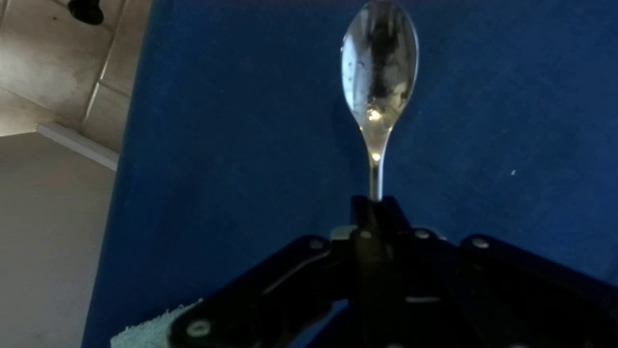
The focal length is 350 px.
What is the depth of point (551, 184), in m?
0.197
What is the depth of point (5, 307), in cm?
56.0
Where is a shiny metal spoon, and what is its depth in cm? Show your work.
Position in the image: (379, 63)
Edge pixels: (345, 100), (409, 100)
Apparent size = 409 - 345 = 64 px
Actual size: about 2.8 cm
Depth = focal length * actual size / apparent size = 350 * 2.8 / 64 = 15.3 cm
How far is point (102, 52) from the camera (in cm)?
97.8
